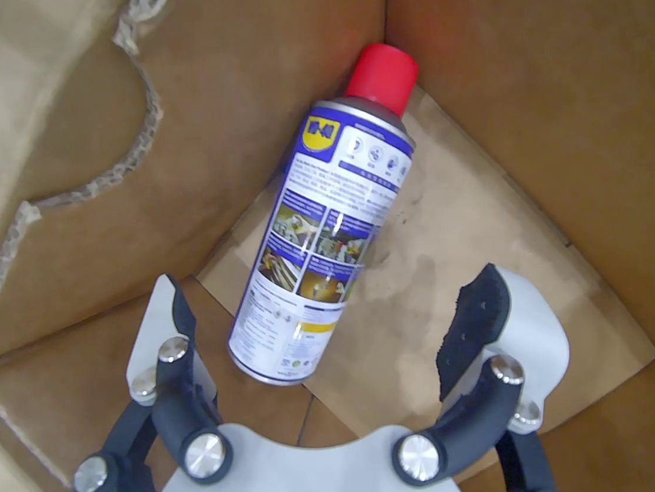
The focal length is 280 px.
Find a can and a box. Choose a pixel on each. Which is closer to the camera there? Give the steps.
Can: pixel (317, 238), depth ≈ 14.5 cm
Box: pixel (547, 108), depth ≈ 10.0 cm
Compare the depths: 10.0 < 14.5
Closer to the camera: box
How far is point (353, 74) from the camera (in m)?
0.146
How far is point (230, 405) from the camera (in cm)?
17.5
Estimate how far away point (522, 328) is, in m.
0.076
